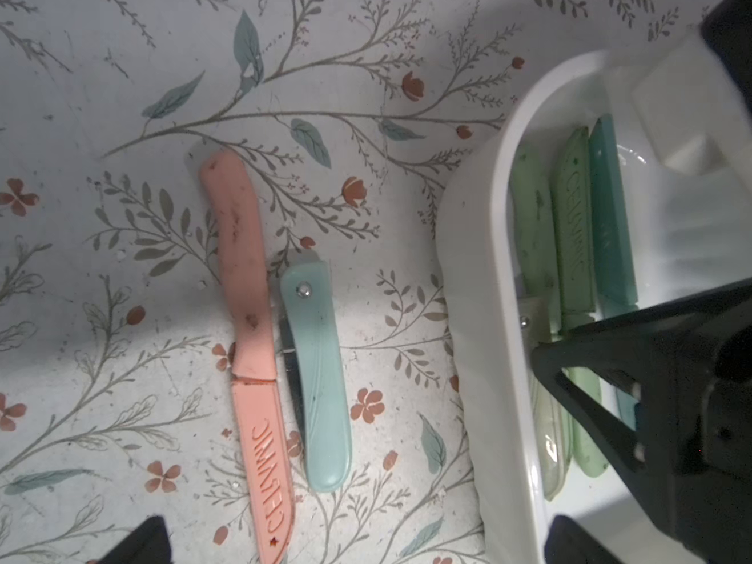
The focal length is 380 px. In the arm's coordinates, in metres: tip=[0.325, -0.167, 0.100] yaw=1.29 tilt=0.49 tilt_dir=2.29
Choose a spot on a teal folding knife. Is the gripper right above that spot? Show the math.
Teal folding knife: at (318, 378)
Going straight down, the gripper lands at: (308, 431)
Error right in the image ≈ 0.004 m
Error up in the image ≈ 0.021 m
Image right, in the arm's axes = (cos(yaw), sin(yaw)) = (cos(1.29), sin(1.29)) = (0.277, 0.961)
Image up, in the arm's axes = (-sin(yaw), cos(yaw)) = (-0.961, 0.277)
Move = error right × image right + error up × image up = 0.004 × (0.277, 0.961) + 0.021 × (-0.961, 0.277) = (-0.019, 0.010) m
Goal = tip + move = (0.325, -0.167) + (-0.019, 0.010) = (0.306, -0.157) m
Distance to move = √((-0.019)² + 0.010²) = 0.021 m
Lined up (within 0.02 m)? 0.021 ≥ 0.02, so no
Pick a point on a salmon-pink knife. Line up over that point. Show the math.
Salmon-pink knife: at (249, 307)
Going straight down, the gripper lands at: (308, 431)
Error right in the image ≈ -0.024 m
Error up in the image ≈ 0.050 m
Image right, in the arm's axes = (cos(yaw), sin(yaw)) = (cos(1.29), sin(1.29)) = (0.277, 0.961)
Image up, in the arm's axes = (-sin(yaw), cos(yaw)) = (-0.961, 0.277)
Move = error right × image right + error up × image up = -0.024 × (0.277, 0.961) + 0.050 × (-0.961, 0.277) = (-0.055, -0.009) m
Goal = tip + move = (0.325, -0.167) + (-0.055, -0.009) = (0.270, -0.176) m
Distance to move = √((-0.055)² + (-0.009)²) = 0.056 m
Lined up before moving (within 0.02 m)? 0.056 ≥ 0.02, so no
